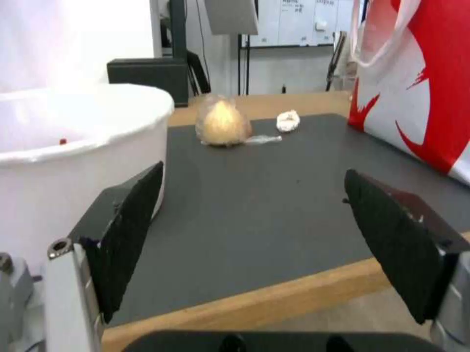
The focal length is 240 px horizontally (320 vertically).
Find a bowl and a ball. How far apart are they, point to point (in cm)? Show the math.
Bowl: at (73, 146), depth ≈ 16.1 cm
Ball: at (221, 121), depth ≈ 41.9 cm
Gap across the image ≈ 10.3 cm
Depth gap = 41.9 − 16.1 = 25.8 cm
Distance = √(gap across the image² + depth gap²) = √(10.3² + 25.8²) = 27.8 cm
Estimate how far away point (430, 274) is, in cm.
7.5
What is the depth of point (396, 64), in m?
0.370
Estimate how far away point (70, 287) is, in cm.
6.2
